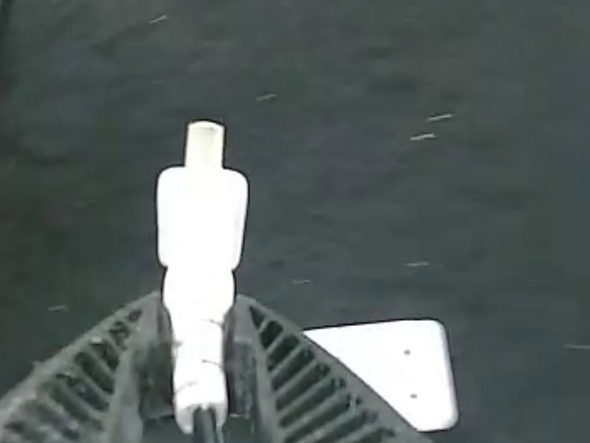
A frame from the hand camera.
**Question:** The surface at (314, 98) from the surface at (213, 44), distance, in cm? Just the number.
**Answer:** 3.7

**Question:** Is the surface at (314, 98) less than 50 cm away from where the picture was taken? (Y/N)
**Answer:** Y

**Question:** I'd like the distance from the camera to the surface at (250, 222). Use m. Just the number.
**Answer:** 0.227

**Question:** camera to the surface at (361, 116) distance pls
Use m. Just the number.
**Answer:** 0.246

